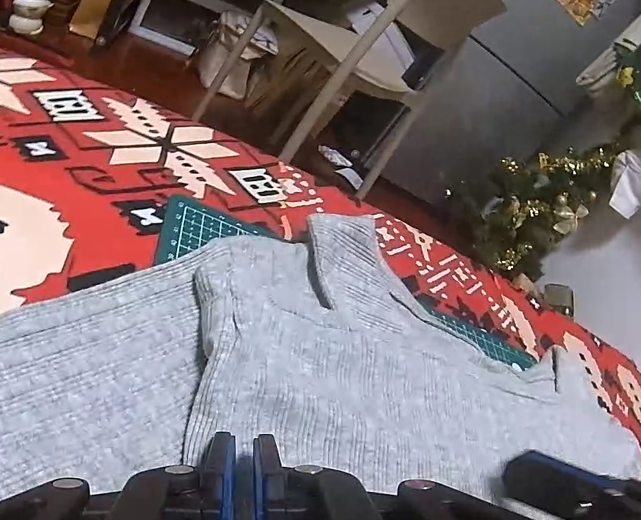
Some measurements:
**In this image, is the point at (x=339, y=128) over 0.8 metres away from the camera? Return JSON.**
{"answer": true}

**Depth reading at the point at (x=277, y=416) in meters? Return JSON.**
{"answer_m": 0.18}

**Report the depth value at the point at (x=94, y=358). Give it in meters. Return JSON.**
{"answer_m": 0.16}

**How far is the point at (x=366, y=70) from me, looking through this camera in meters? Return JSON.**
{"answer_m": 1.10}

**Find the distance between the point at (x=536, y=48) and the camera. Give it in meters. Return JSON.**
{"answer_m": 1.46}

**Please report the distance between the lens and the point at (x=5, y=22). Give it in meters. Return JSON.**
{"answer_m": 1.21}

